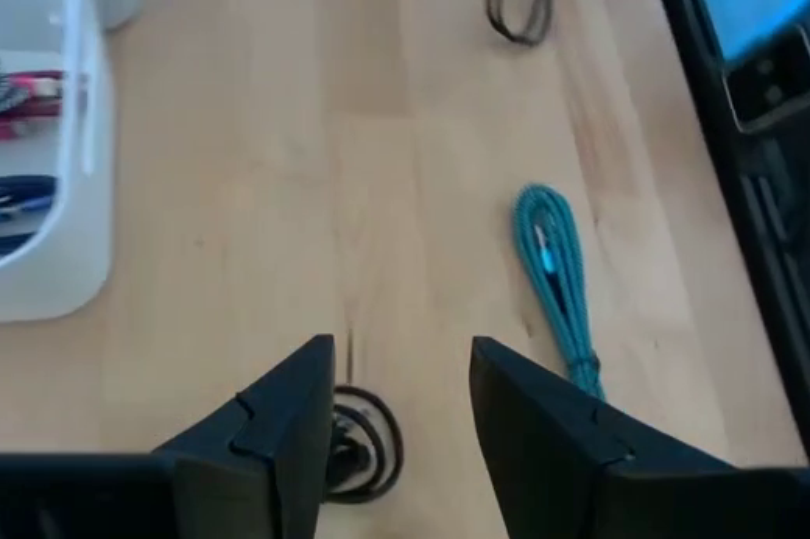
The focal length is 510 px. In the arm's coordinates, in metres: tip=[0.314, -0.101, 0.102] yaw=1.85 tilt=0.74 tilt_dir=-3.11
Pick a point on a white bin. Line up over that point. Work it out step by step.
White bin: pixel (31, 22)
Where the gripper would land: (321, 405)
Offset right in the image ≈ -0.131 m
Offset up in the image ≈ 0.150 m
Image right, in the arm's axes = (cos(yaw), sin(yaw)) = (cos(1.85), sin(1.85)) = (-0.276, 0.961)
Image up, in the arm's axes = (-sin(yaw), cos(yaw)) = (-0.961, -0.276)
Move = offset right * image right + offset up * image up = -0.131 * (-0.276, 0.961) + 0.150 * (-0.961, -0.276) = (-0.108, -0.167) m
Goal = tip + move = (0.314, -0.101) + (-0.108, -0.167) = (0.206, -0.268) m
Distance to move = sqrt((-0.108)^2 + (-0.167)^2) = 0.199 m
Lined up to begin with (within 0.02 m)? 0.199 >= 0.02, so no
